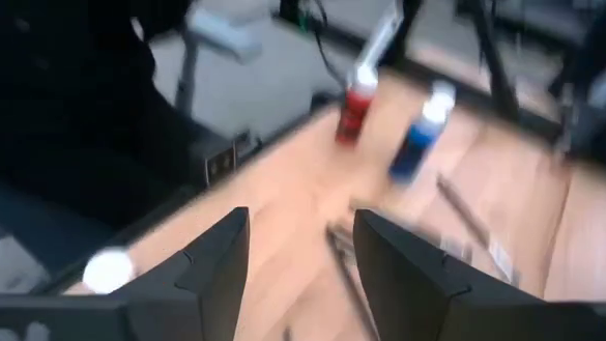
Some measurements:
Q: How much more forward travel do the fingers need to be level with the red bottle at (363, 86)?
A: 12.6 in
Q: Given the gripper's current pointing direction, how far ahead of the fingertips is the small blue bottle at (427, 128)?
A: 10.9 in
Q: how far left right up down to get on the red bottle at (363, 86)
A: right: 3.6 in and up: 1.1 in
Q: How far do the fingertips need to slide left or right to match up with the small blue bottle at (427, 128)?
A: right: 6.2 in
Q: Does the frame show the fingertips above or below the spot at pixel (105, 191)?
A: below
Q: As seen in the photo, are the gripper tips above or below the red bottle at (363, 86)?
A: below
